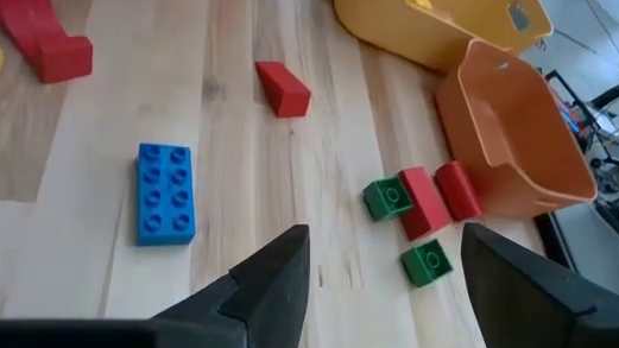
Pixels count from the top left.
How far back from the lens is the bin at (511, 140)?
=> approximately 52.1 cm
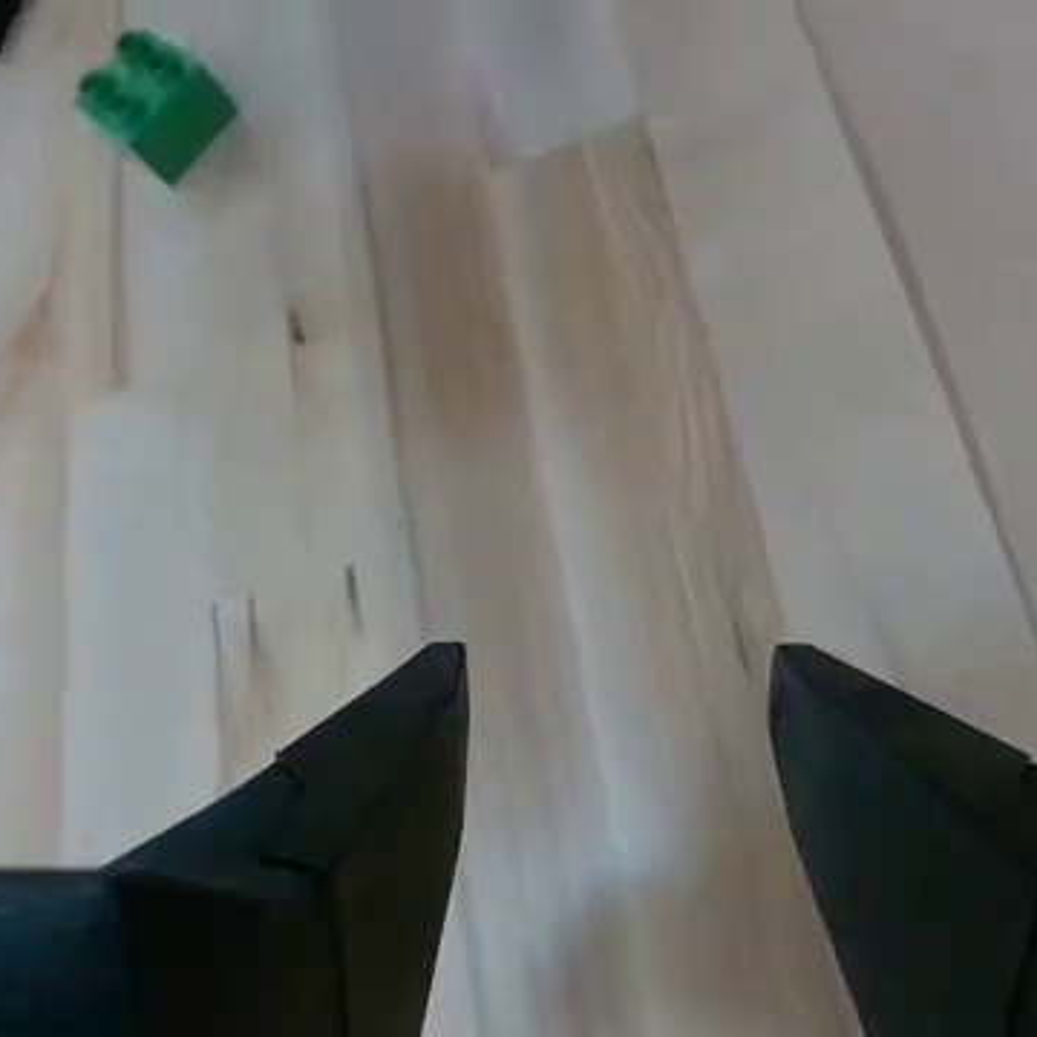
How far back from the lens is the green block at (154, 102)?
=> approximately 26.7 cm
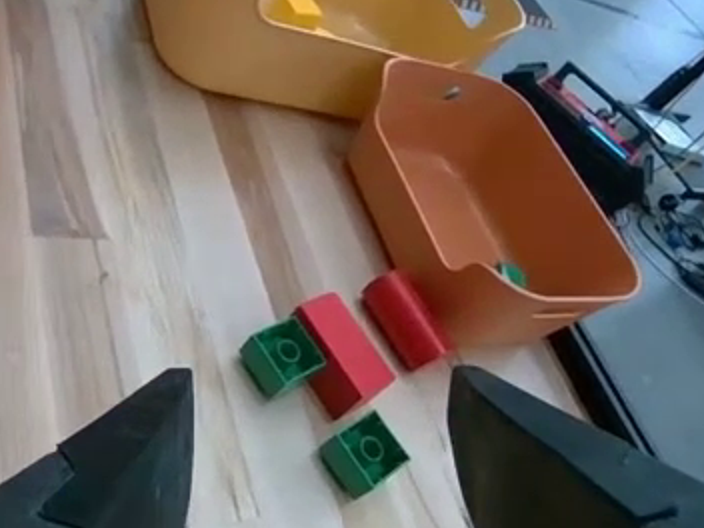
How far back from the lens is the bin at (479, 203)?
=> approximately 52.9 cm
